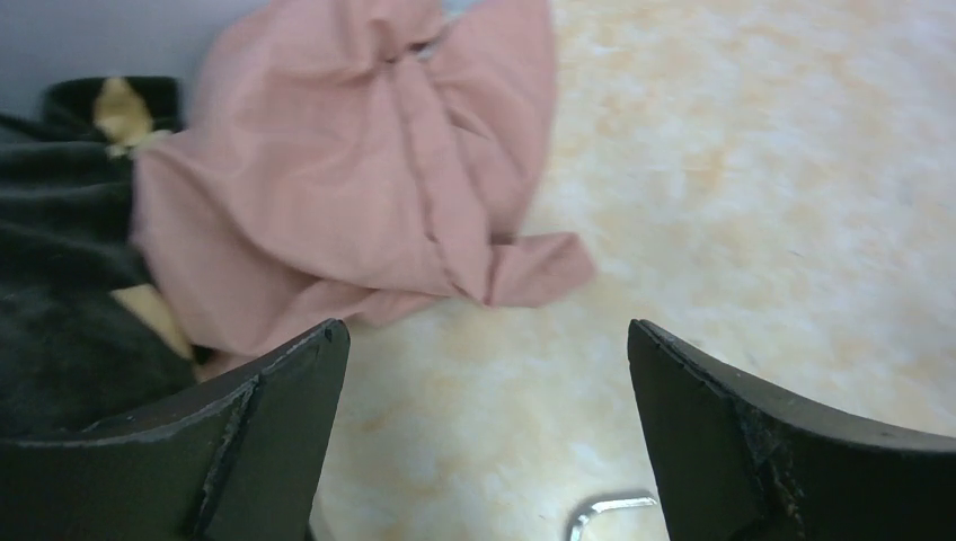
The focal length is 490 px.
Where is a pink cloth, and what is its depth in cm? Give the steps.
Pixel: (333, 197)
Endpoints: (136, 203), (549, 133)
Apparent span = √((549 - 136)² + (203 - 133)²) = 419 px
True span ≈ 29.2 cm
Depth = focal length · true span / apparent span = 490 · 29.2 / 419 = 34.1 cm
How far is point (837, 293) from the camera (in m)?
0.352
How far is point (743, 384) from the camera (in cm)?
9.4
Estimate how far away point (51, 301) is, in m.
0.221
